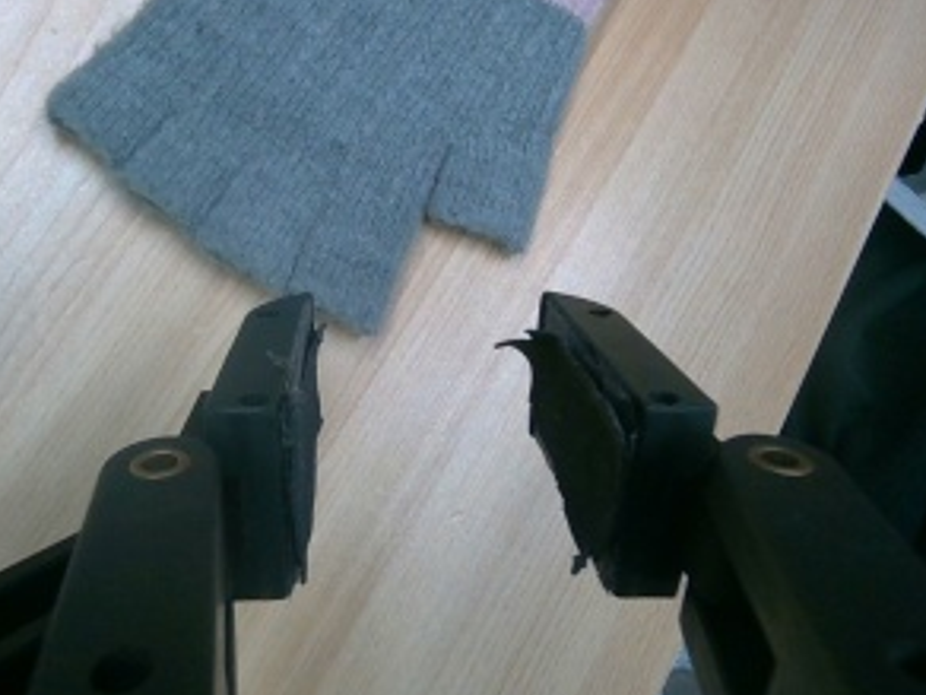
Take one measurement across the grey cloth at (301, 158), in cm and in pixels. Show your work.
True span ≈ 11.4 cm
Edge pixels: (103, 158), (547, 158)
Span in the image = 547 − 103 = 444 px
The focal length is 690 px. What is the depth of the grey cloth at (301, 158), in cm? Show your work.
Distance = focal length × true span / span in the image = 690 × 11.4 / 444 = 17.7 cm
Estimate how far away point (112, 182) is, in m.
0.164
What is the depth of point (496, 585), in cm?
17.6
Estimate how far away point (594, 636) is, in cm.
18.1
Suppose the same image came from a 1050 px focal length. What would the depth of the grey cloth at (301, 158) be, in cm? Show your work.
Distance = focal length × true span / span in the image = 1050 × 11.4 / 444 = 27.0 cm
